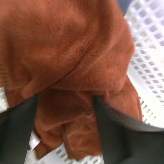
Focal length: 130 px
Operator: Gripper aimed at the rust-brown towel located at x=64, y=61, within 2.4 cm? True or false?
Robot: false
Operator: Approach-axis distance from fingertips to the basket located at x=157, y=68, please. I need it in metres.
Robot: About 0.051 m.
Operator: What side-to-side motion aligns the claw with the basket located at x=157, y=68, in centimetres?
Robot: I'd say 12.3 cm right.
